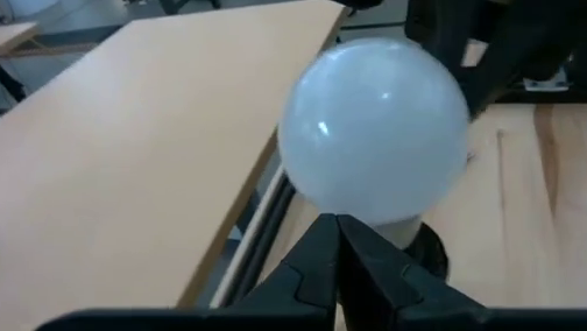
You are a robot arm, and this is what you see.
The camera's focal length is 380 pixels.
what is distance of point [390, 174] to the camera 0.123 meters from the camera.
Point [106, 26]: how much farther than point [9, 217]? The gap is 2.706 meters.
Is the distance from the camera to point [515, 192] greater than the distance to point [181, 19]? no
